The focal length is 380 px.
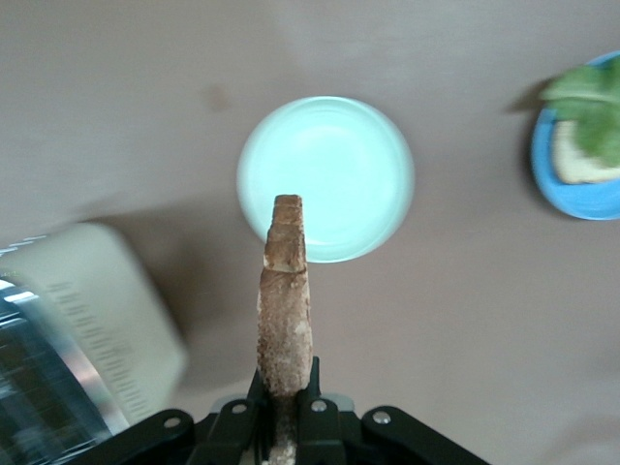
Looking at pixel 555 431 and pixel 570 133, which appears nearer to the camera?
pixel 570 133

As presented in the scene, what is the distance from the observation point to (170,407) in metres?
0.56

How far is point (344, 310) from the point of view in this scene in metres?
0.53

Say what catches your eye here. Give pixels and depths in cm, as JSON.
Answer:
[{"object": "slice", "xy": [285, 310], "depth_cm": 13.7}, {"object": "mint plate", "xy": [325, 179], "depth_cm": 46.7}]

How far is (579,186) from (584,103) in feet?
0.36

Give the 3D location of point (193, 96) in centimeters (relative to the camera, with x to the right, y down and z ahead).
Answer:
(-14.0, -16.4, 43.7)

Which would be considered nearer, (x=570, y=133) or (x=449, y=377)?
(x=570, y=133)

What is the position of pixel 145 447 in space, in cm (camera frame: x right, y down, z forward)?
(-4.4, 5.5, 9.8)

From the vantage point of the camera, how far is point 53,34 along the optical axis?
413 millimetres

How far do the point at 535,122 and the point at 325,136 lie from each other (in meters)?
0.26

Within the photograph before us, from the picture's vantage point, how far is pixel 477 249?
511 millimetres

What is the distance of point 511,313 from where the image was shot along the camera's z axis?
1.777 feet

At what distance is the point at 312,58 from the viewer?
432 millimetres

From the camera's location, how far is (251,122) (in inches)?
17.69

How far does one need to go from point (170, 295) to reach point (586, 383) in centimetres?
64.3

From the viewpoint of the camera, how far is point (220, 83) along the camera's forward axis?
17.12 inches

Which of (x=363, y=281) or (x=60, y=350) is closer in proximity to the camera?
(x=60, y=350)

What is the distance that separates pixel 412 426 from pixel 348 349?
0.46 m
